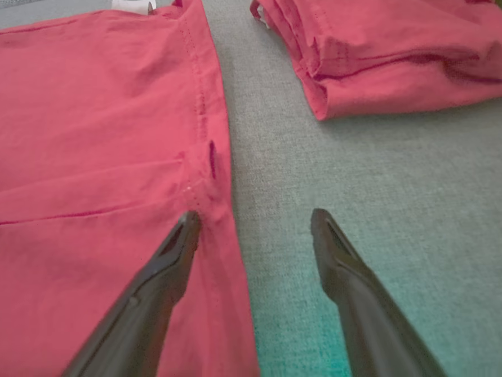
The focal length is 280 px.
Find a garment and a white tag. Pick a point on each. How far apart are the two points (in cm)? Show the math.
Garment: pixel (404, 43), depth ≈ 14.0 cm
White tag: pixel (138, 6), depth ≈ 20.0 cm
Difference across the image ≈ 17.1 cm
Depth difference = 20.0 − 14.0 = 6.0 cm
Total distance = √(difference across the image² + depth difference²) = √(17.1² + 6.0²) = 18.1 cm
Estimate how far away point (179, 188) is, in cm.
12.3
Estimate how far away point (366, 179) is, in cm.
13.3
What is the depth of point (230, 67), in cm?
17.8
